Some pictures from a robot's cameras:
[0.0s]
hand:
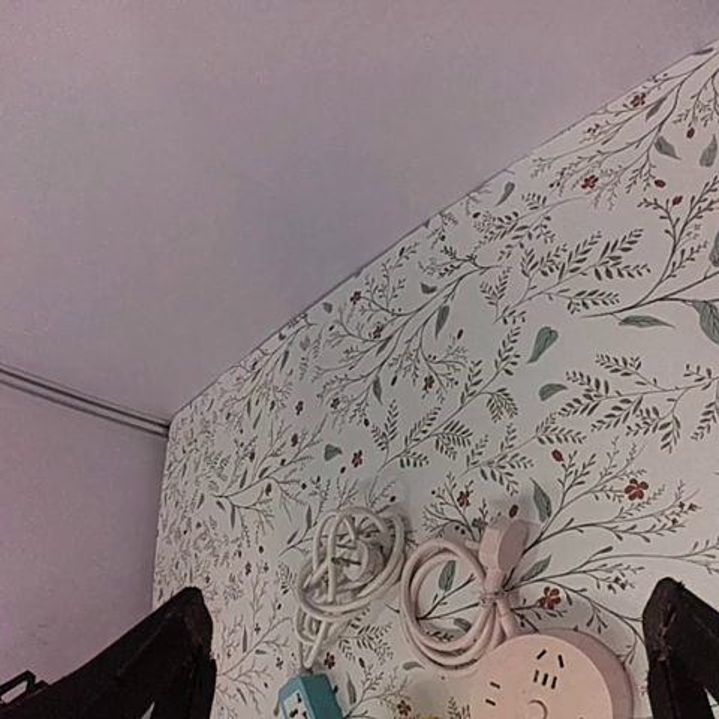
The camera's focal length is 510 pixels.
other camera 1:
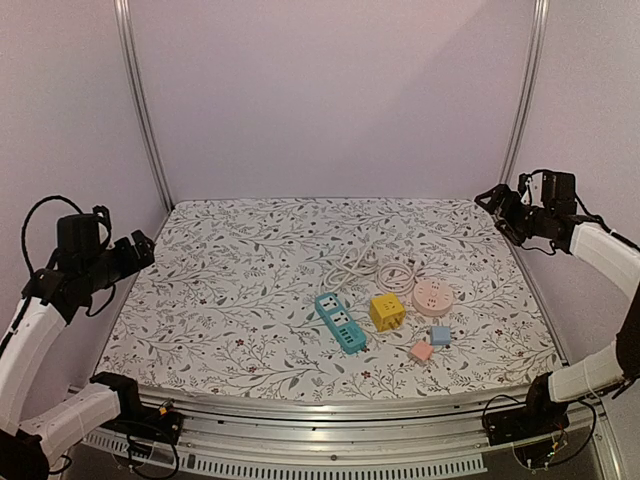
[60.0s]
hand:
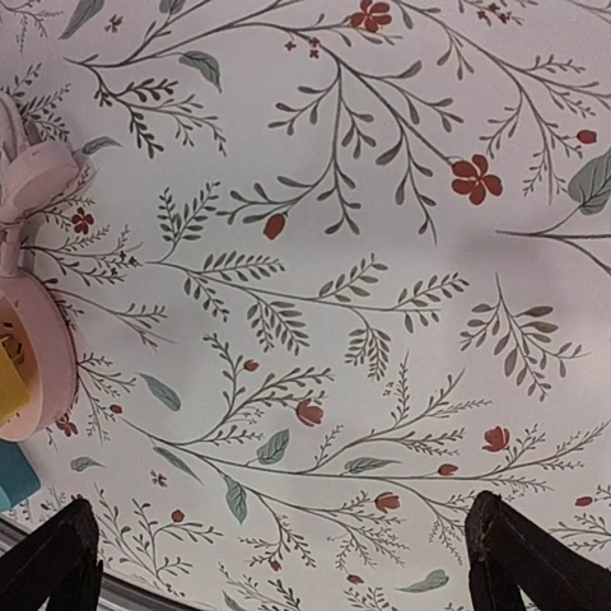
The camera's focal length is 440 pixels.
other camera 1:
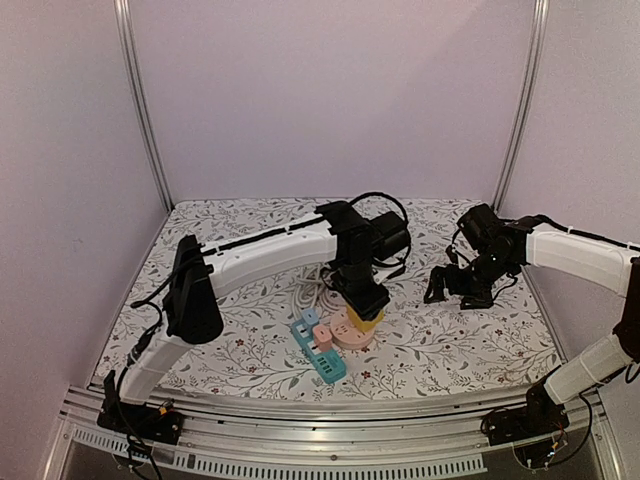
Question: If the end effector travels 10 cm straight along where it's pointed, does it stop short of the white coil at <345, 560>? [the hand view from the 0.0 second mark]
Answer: Yes

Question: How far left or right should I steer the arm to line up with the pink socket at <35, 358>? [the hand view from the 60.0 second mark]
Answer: 12.2 cm to the left

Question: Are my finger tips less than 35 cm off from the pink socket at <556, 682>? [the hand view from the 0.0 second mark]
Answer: Yes

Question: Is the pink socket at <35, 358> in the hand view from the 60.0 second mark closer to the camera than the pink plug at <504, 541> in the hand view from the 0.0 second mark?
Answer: Yes

